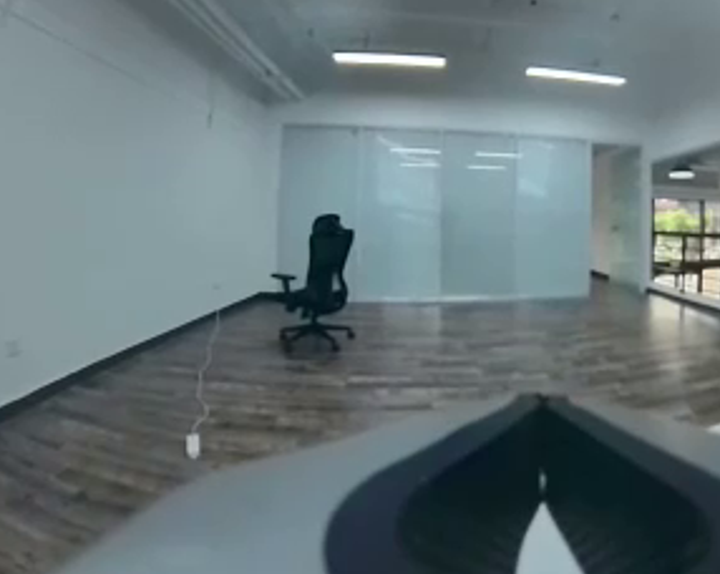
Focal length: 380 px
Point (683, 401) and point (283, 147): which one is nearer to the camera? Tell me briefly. It's point (683, 401).
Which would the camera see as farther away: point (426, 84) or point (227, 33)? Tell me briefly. Looks like point (426, 84).
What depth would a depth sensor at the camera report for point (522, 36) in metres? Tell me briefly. Roughly 3.55 m from the viewpoint.
